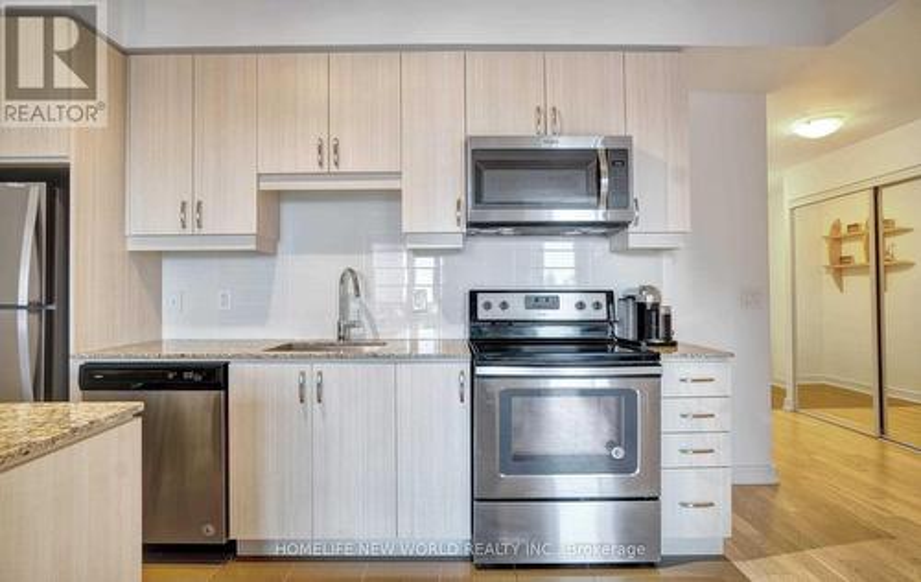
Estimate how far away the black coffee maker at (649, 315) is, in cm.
258.4
